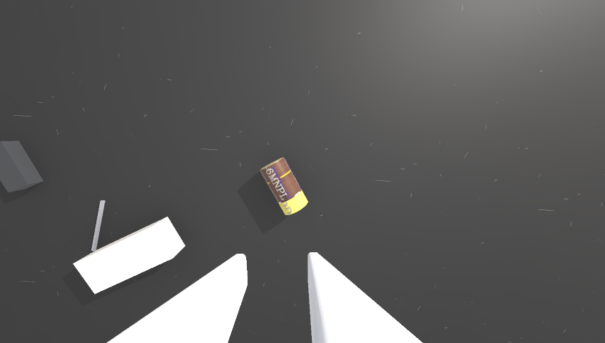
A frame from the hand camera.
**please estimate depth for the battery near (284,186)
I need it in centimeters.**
20.6

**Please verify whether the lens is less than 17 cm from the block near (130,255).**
No.

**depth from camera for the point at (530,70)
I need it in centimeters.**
21.6

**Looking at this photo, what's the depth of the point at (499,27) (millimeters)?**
209

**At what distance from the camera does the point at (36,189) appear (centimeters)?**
23.0

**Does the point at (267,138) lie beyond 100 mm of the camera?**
Yes.

